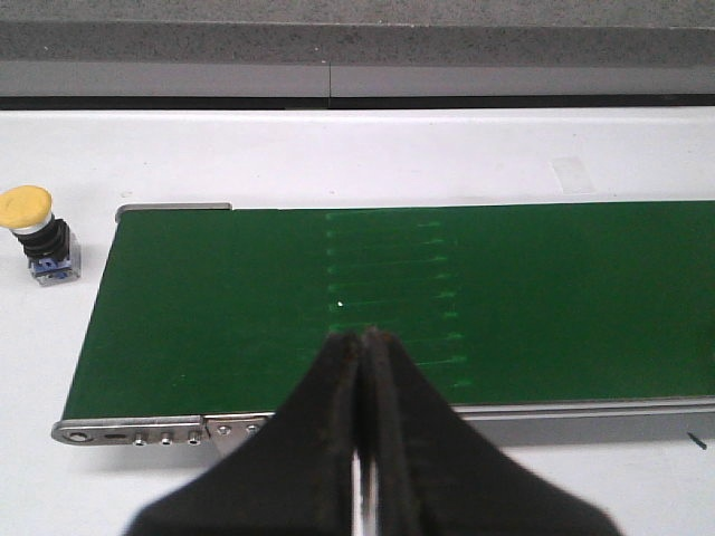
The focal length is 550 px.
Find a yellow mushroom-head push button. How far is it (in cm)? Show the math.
Pixel: (50, 246)
Endpoints: (13, 189), (66, 281)
Span in the image = sqrt((66 - 13)**2 + (281 - 189)**2) = 106 px
Real span ~ 7.9 cm
Distance = focal length * real span / span in the image = 550 * 7.9 / 106 = 41.0 cm
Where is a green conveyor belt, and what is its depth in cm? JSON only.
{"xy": [520, 304], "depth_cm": 34.4}
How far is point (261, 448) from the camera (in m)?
0.068
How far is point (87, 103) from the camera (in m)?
0.551
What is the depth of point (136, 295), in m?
0.341
